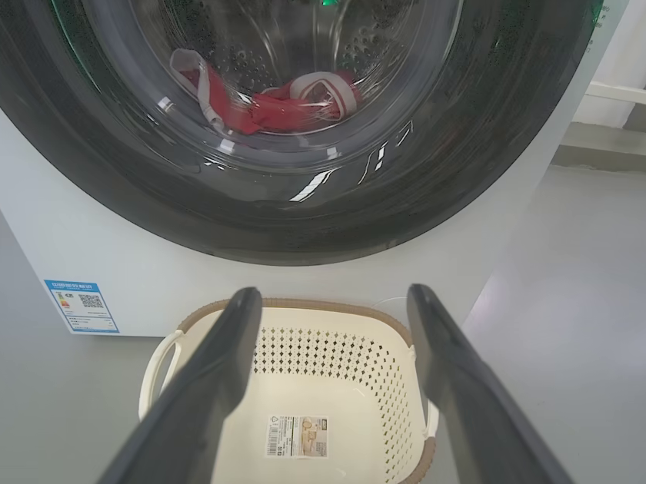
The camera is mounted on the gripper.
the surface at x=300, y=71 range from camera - 45.0 cm
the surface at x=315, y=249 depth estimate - 41.1 cm
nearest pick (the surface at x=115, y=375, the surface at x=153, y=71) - the surface at x=153, y=71
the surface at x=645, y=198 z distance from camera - 116.8 cm
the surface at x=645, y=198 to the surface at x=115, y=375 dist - 152.9 cm
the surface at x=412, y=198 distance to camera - 37.2 cm
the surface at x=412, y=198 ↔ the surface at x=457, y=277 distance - 18.8 cm
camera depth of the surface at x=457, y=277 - 50.6 cm
